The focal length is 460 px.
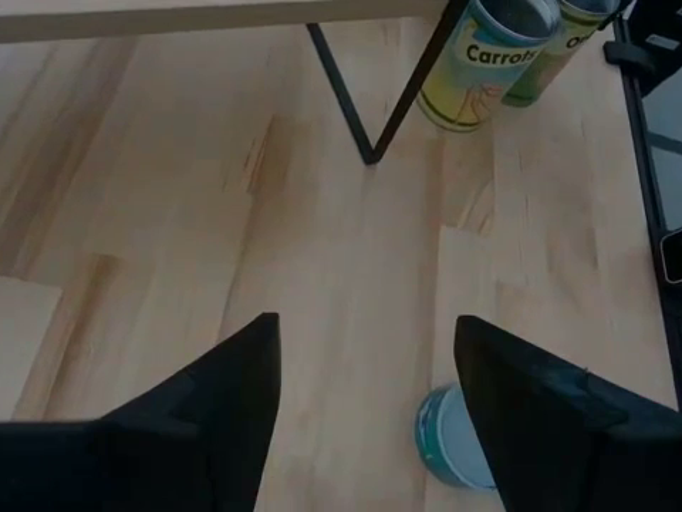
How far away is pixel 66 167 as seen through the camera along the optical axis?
29.3cm

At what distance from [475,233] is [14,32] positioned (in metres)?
0.298

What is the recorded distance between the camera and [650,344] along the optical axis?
0.355 meters

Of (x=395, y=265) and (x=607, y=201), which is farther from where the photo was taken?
(x=607, y=201)

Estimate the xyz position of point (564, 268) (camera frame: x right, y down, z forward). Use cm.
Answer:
(17.6, 1.0, 36.3)

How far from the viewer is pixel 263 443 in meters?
0.088

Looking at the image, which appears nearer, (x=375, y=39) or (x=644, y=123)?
(x=375, y=39)

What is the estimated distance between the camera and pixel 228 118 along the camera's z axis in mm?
338

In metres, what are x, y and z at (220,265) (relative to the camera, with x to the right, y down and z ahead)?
(-0.077, 0.006, 0.294)

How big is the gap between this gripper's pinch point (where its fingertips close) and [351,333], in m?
0.191

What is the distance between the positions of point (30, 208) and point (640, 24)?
69.8 cm

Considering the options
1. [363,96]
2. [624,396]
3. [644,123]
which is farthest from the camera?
[644,123]

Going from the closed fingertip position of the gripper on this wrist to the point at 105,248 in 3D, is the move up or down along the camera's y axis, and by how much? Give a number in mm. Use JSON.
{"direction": "up", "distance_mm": 25}

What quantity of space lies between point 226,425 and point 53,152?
30.1 cm

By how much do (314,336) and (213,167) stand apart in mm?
137

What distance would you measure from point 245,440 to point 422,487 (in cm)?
23.5

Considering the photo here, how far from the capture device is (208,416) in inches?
2.35

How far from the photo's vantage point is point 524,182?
38.8 cm

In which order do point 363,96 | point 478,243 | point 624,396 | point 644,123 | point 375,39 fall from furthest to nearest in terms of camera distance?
point 644,123 → point 375,39 → point 363,96 → point 478,243 → point 624,396

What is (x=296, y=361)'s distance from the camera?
0.926 feet

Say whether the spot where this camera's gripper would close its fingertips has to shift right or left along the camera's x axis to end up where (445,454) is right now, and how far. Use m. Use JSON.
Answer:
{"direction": "right", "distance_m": 0.049}

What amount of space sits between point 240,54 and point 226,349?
337 millimetres

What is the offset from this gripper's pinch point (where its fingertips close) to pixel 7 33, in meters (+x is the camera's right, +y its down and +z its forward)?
(-0.128, -0.100, 0.052)

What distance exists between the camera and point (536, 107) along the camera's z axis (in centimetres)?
42.8

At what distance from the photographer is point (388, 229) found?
0.336 m

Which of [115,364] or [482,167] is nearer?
[115,364]

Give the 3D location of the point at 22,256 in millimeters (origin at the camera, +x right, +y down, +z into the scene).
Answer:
(-188, 0, 266)
